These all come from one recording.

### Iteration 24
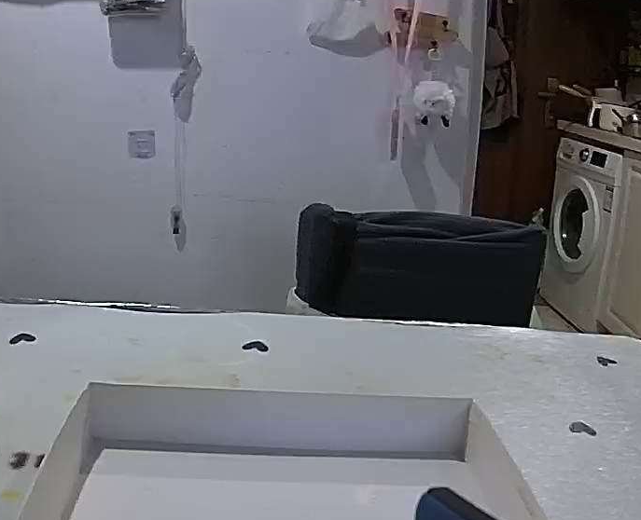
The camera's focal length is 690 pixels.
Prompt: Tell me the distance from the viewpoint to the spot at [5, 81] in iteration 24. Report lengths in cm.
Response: 130 cm

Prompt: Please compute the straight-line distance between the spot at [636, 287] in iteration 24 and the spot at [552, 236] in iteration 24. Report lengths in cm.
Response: 78 cm


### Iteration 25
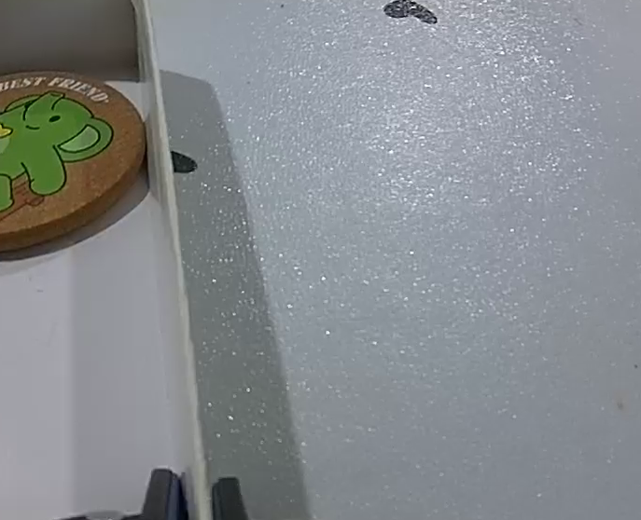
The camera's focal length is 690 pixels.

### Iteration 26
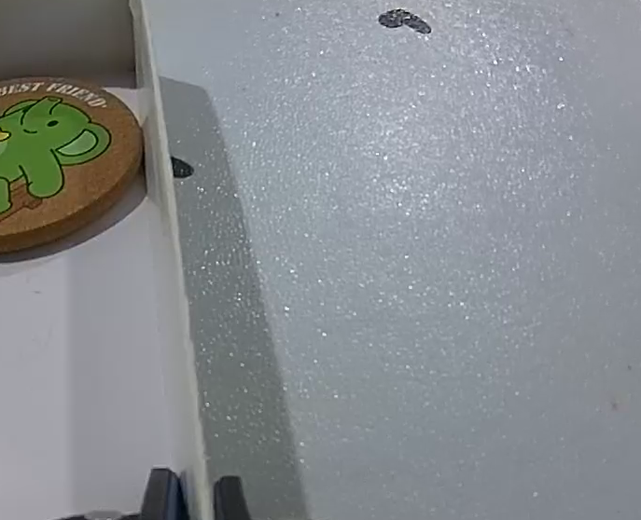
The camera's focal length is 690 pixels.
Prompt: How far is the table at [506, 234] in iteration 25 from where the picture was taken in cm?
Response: 24 cm


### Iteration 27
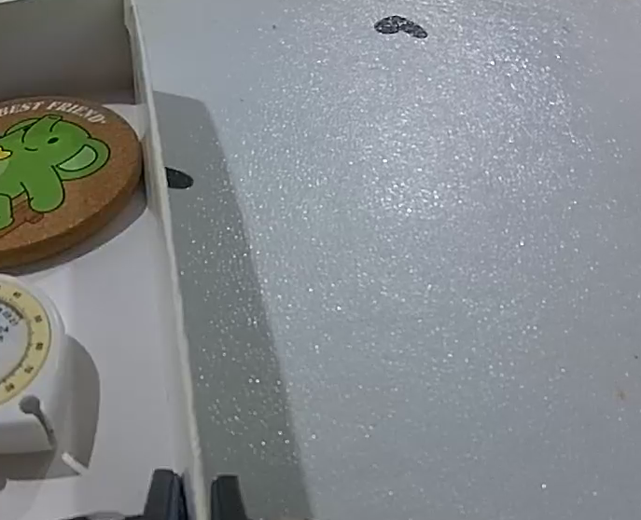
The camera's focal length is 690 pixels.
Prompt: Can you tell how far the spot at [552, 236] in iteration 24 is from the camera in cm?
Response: 330 cm

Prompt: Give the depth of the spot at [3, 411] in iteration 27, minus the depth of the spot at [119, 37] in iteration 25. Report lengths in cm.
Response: -12 cm

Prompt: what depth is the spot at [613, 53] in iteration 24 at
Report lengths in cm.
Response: 339 cm

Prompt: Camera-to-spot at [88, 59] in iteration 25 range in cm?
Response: 27 cm

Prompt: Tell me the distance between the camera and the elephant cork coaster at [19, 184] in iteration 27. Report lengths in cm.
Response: 23 cm

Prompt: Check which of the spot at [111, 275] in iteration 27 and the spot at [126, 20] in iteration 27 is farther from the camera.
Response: the spot at [126, 20] in iteration 27

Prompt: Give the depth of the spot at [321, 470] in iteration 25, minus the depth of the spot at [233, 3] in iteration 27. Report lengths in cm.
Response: -19 cm

